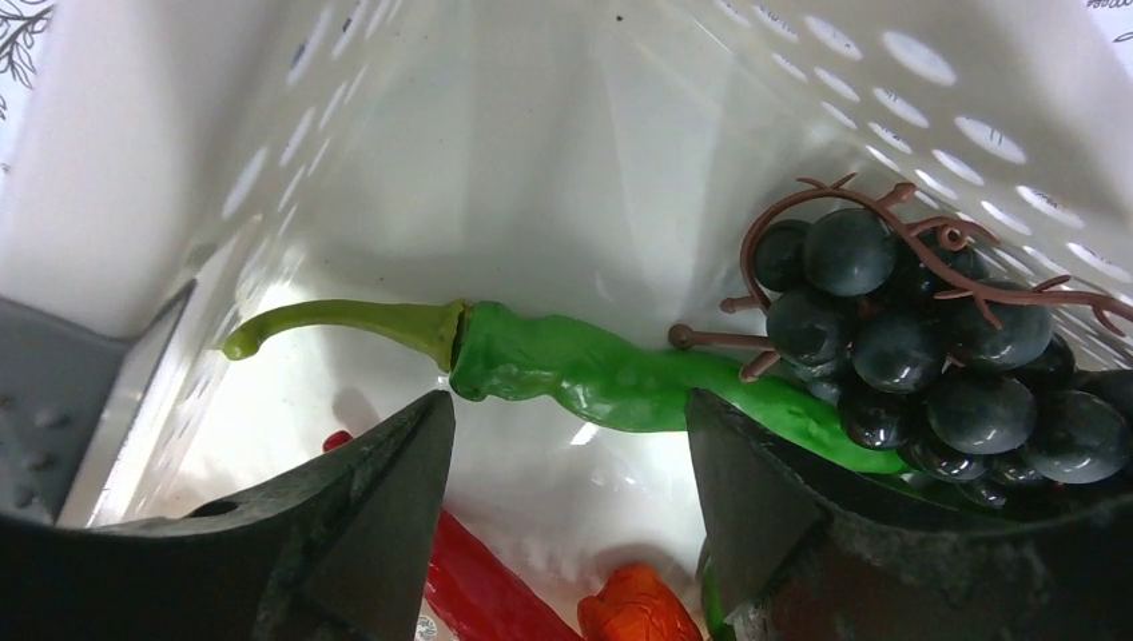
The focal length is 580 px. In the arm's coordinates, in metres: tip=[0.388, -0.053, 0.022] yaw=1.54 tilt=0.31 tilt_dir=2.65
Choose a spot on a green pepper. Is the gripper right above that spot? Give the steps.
Green pepper: at (513, 357)
Where the gripper would land: (568, 398)
Gap right in the picture ≈ -0.014 m
Gap up in the picture ≈ 0.019 m
Picture right, in the arm's axes = (cos(yaw), sin(yaw)) = (cos(1.54), sin(1.54)) = (0.031, 1.000)
Picture up, in the arm's axes = (-sin(yaw), cos(yaw)) = (-1.000, 0.031)
Move = gap right × picture right + gap up × picture up = -0.014 × (0.031, 1.000) + 0.019 × (-1.000, 0.031) = (-0.019, -0.013) m
Goal = tip + move = (0.388, -0.053) + (-0.019, -0.013) = (0.369, -0.066) m
Length of the move = √((-0.019)² + (-0.013)²) = 0.023 m
Lined up (within 0.02 m)? 0.023 ≥ 0.02, so no
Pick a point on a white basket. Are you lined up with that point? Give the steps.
White basket: at (529, 154)
Where the gripper would land: (568, 398)
Gap right in the picture ≈ -0.007 m
Gap up in the picture ≈ 0.059 m
Picture right, in the arm's axes = (cos(yaw), sin(yaw)) = (cos(1.54), sin(1.54)) = (0.031, 1.000)
Picture up, in the arm's axes = (-sin(yaw), cos(yaw)) = (-1.000, 0.031)
Move = gap right × picture right + gap up × picture up = -0.007 × (0.031, 1.000) + 0.059 × (-1.000, 0.031) = (-0.059, -0.005) m
Goal = tip + move = (0.388, -0.053) + (-0.059, -0.005) = (0.329, -0.058) m
Length of the move = √((-0.059)² + (-0.005)²) = 0.059 m
Lined up (within 0.02 m)? 0.059 ≥ 0.02, so no
